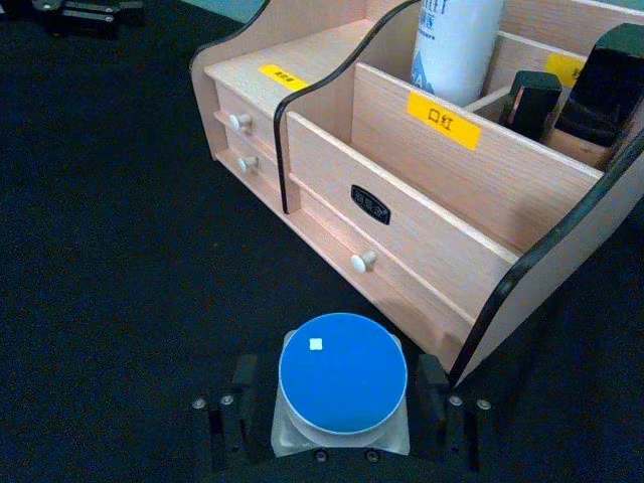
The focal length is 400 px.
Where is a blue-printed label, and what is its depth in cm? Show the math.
Position in the image: (458, 41)
Edge pixels: (416, 42), (491, 54)
Size in the image = √((491 - 416)² + (54 - 42)²) = 76 px
True size ≈ 4.3 cm
Distance from the camera = focal length × true size / size in the image = 400 × 4.3 / 76 = 22.6 cm
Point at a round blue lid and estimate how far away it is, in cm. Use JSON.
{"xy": [342, 375], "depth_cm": 16.2}
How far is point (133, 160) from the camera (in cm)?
36.6
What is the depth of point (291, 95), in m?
0.24
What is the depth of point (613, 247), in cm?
27.8
